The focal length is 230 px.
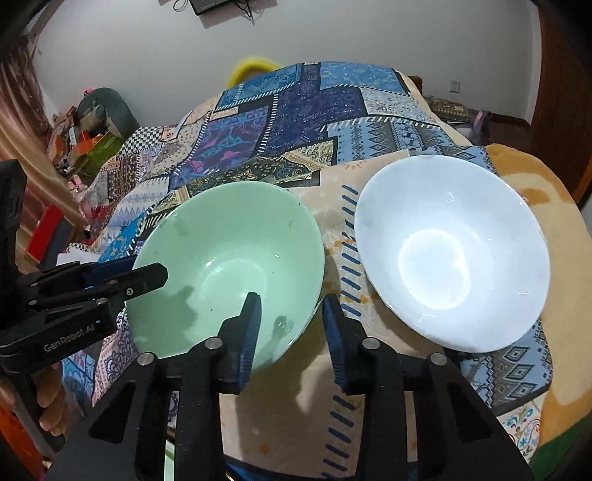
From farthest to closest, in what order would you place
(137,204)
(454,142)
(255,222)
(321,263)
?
1. (137,204)
2. (454,142)
3. (255,222)
4. (321,263)

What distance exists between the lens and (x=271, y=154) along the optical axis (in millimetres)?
364

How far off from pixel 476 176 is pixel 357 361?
160 millimetres

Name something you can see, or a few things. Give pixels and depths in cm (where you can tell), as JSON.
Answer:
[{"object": "beige blanket", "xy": [548, 207]}, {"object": "green bowl", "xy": [229, 241], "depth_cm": 18.0}, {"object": "white bowl", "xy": [451, 252], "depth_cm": 14.1}]

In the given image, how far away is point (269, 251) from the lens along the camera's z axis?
0.551 ft

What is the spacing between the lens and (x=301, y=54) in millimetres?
909

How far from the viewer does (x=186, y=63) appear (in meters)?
0.902

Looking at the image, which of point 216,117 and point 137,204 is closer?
point 137,204

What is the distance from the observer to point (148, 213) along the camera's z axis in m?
0.288

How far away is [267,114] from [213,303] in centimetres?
44.8

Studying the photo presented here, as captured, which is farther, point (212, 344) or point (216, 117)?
point (216, 117)

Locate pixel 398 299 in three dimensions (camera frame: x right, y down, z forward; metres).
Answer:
(0.054, 0.027, 0.102)

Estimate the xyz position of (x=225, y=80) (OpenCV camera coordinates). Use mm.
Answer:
(-376, -962, 1037)

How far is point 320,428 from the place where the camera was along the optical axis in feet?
0.312

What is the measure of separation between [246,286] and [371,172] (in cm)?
13.7

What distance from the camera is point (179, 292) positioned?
16.7 centimetres

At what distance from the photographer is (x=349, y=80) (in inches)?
14.88

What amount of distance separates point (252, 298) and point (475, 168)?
0.597 feet
